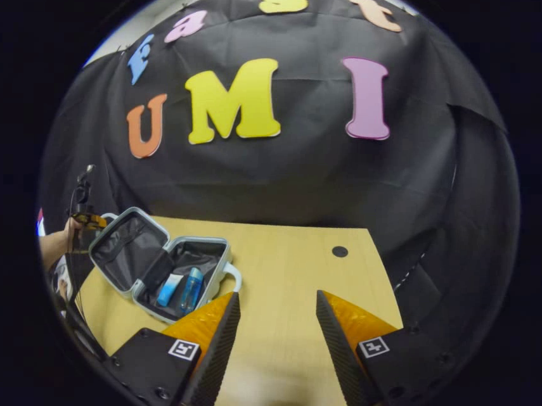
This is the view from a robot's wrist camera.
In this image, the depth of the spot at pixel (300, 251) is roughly 0.674 m.
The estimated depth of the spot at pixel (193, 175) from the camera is 0.779 m.
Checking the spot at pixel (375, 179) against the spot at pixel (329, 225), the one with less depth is the spot at pixel (375, 179).
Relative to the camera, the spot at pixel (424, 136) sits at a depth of 0.573 m.
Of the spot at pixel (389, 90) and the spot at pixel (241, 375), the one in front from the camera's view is the spot at pixel (241, 375).
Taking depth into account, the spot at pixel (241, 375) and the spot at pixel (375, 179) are 0.775 m apart.
